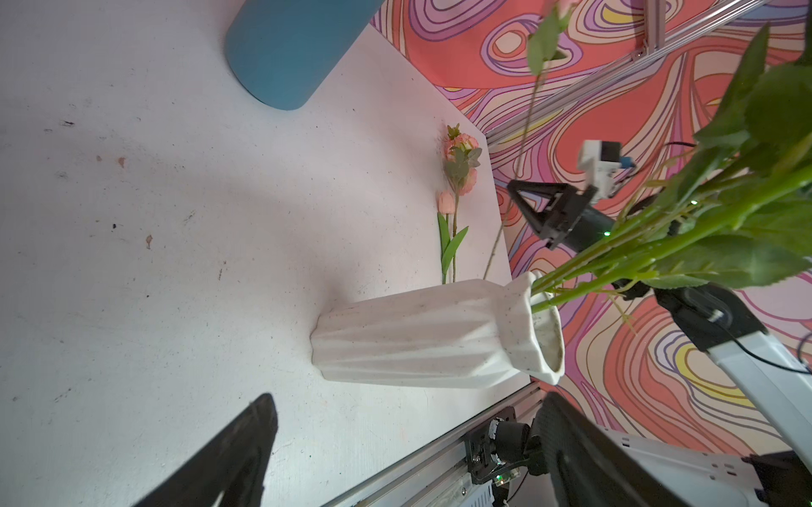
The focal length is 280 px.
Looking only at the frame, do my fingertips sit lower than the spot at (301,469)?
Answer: no
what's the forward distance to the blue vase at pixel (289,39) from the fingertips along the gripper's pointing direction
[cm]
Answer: 26.9
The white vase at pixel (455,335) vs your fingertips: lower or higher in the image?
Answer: higher
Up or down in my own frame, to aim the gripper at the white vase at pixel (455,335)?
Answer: down
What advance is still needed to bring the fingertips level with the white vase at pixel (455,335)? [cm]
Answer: 8.8
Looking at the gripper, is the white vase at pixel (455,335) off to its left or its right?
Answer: right
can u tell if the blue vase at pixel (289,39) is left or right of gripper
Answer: left
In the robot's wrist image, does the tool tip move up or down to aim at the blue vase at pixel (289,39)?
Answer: up
